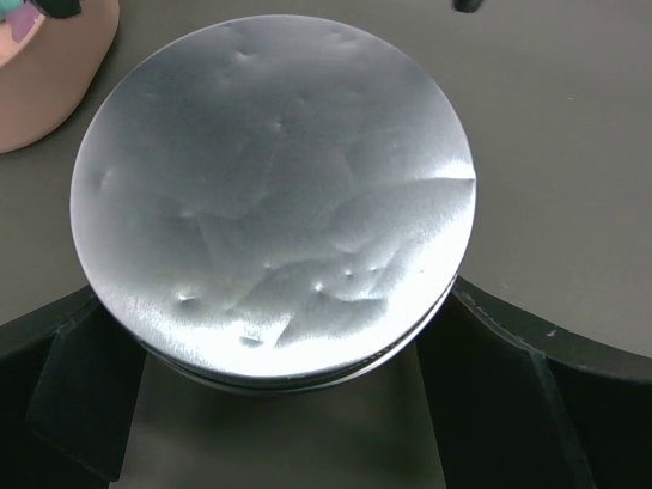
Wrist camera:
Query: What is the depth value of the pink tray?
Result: 152mm
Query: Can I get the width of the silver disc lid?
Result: 79mm
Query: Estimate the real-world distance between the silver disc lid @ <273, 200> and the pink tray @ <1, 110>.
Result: 113mm
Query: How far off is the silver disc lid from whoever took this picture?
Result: 90mm
